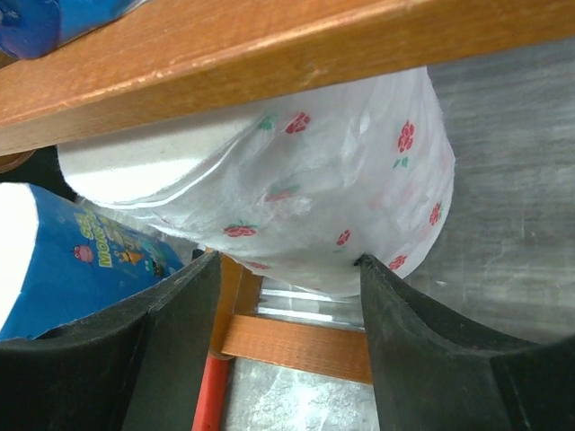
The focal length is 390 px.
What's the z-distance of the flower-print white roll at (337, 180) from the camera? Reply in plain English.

Close to 102 mm.

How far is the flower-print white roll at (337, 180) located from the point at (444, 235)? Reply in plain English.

Best guess: 104 mm.

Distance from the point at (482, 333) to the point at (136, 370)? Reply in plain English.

Roughly 68 mm.

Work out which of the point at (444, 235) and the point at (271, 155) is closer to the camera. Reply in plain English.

The point at (271, 155) is nearer the lens.

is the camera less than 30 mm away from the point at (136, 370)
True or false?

False.

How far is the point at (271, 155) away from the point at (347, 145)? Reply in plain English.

It comes to 21 mm.

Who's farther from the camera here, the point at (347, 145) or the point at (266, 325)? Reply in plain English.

The point at (266, 325) is deeper.

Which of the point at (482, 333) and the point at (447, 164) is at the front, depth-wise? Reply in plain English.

the point at (482, 333)

